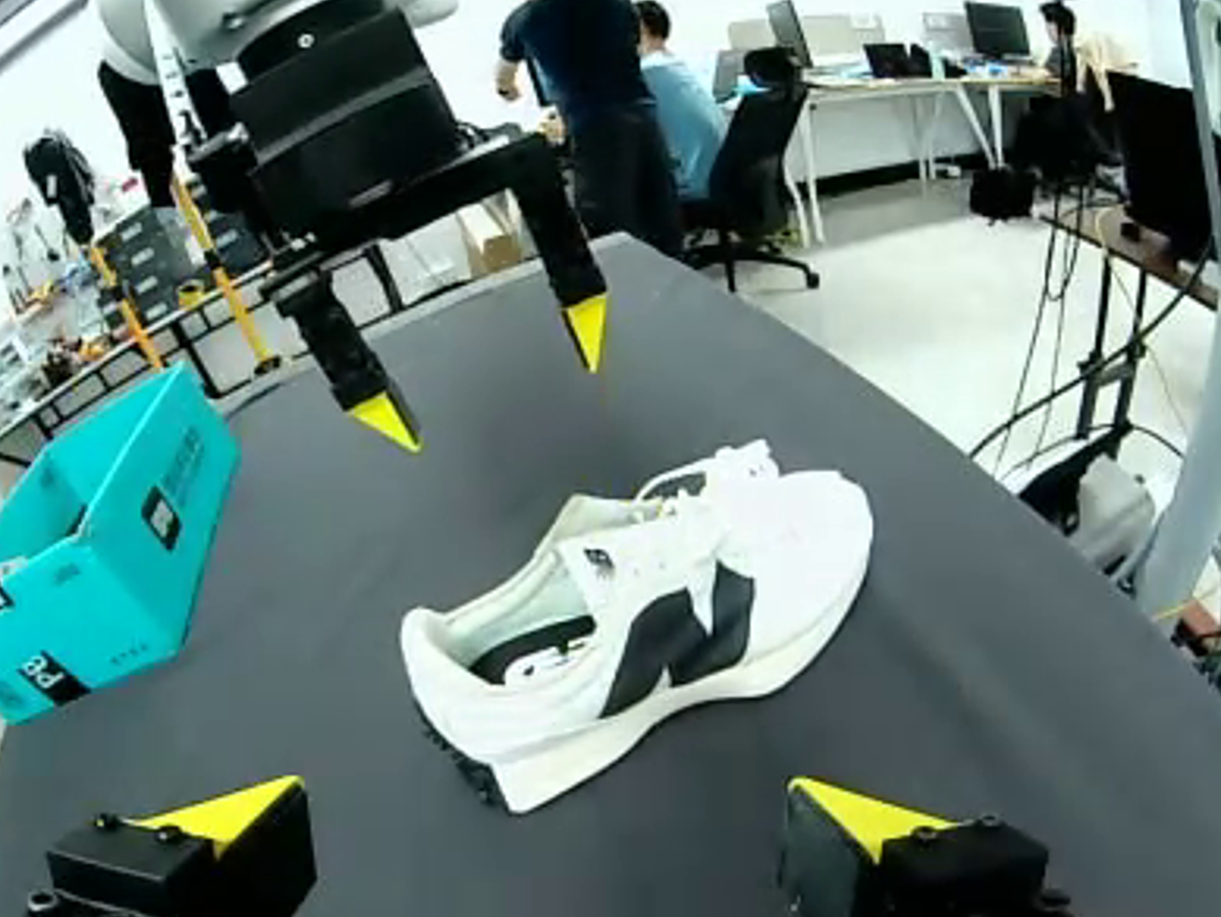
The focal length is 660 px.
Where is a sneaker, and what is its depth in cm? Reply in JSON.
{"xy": [651, 610], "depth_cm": 32.0}
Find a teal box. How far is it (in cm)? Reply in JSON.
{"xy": [111, 516], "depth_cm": 50.7}
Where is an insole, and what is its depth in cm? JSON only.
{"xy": [550, 642], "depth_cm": 37.2}
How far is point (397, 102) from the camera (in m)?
0.16
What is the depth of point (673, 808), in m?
0.32
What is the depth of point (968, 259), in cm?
232.2
